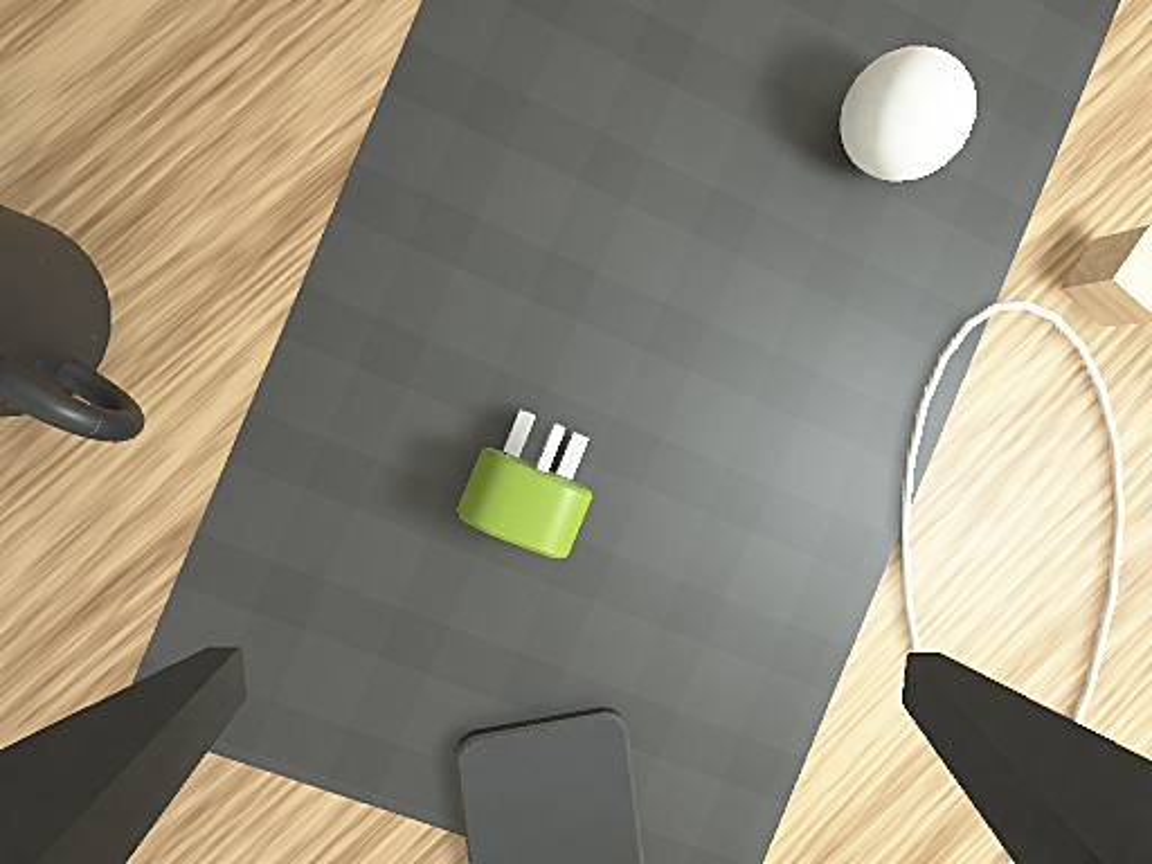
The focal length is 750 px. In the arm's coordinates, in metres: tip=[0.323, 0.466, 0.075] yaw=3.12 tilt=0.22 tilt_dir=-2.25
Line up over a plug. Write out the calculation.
Plug: pixel (527, 493)
Spot straight below the gripper: (522, 529)
Gap right in the image: about 0.002 m
Gap up in the image: about 0.013 m
Image right, in the arm's axes = (cos(yaw), sin(yaw)) = (cos(3.12), sin(3.12)) = (-1.000, 0.022)
Image up, in the arm's axes = (-sin(yaw), cos(yaw)) = (-0.022, -1.000)
Move = gap right * image right + gap up * image up = 0.002 * (-1.000, 0.022) + 0.013 * (-0.022, -1.000) = (-0.002, -0.013) m
Goal = tip + move = (0.323, 0.466) + (-0.002, -0.013) = (0.321, 0.453) m
Length of the move = sqrt((-0.002)^2 + (-0.013)^2) = 0.013 m
Lined up before moving (within 0.02 m)? 0.013 < 0.02, so yes
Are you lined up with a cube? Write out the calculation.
Cube: pixel (1114, 277)
Spot straight below the gripper: (522, 529)
Gap right in the image: about 0.232 m
Gap up in the image: about 0.095 m
Image right, in the arm's axes = (cos(yaw), sin(yaw)) = (cos(3.12), sin(3.12)) = (-1.000, 0.022)
Image up, in the arm's axes = (-sin(yaw), cos(yaw)) = (-0.022, -1.000)
Move = gap right * image right + gap up * image up = 0.232 * (-1.000, 0.022) + 0.095 * (-0.022, -1.000) = (-0.234, -0.090) m
Goal = tip + move = (0.323, 0.466) + (-0.234, -0.090) = (0.089, 0.376) m
Length of the move = sqrt((-0.234)^2 + (-0.090)^2) = 0.251 m
Lined up (within 0.02 m)? 0.251 >= 0.02, so no
